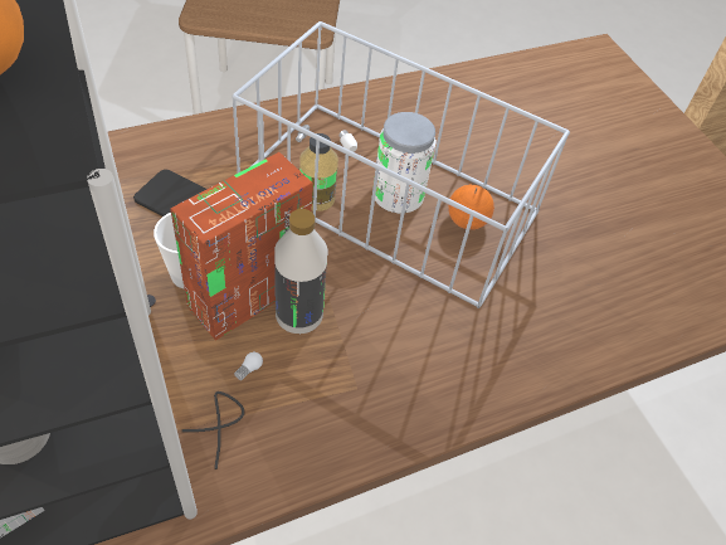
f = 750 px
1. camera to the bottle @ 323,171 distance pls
~42.2 inches
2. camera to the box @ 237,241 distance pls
~34.2 inches
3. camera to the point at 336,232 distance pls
~43.7 inches
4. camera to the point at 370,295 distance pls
~41.5 inches
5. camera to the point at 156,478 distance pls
~34.3 inches
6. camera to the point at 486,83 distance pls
~53.5 inches
